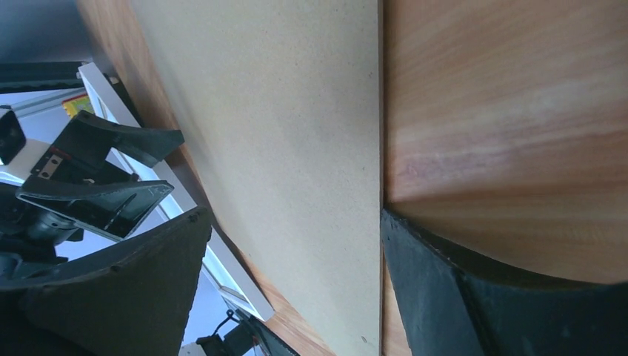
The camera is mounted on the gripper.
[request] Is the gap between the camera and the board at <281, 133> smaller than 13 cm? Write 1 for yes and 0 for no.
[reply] 0
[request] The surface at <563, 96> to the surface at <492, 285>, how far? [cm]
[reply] 5.1 cm.
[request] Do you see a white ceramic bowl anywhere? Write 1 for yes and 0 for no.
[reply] 0
